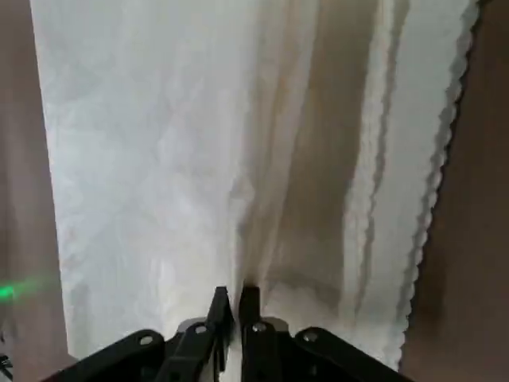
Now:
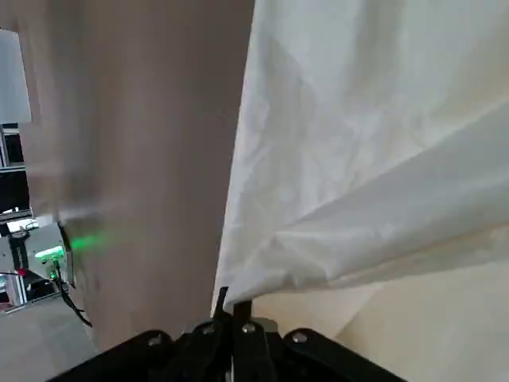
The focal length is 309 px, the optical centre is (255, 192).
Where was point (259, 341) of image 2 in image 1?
on the gripper
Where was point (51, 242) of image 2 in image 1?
out of view
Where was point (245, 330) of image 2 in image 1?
on the gripper
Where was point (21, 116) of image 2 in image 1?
out of view
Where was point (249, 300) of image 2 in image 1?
on the gripper
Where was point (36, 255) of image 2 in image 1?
out of view
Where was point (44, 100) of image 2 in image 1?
out of view
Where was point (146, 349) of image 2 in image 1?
on the gripper
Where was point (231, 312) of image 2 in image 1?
on the gripper
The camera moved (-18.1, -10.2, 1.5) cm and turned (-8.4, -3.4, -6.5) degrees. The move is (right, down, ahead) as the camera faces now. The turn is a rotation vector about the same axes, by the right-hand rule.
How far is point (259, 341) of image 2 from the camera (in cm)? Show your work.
In image 1: it moves with the camera, so can't triangulate
Depth by eye ≈ 10.1 cm
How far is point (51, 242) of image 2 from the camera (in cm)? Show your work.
In image 1: out of view, so can't triangulate
Depth by eye ≈ 101.2 cm
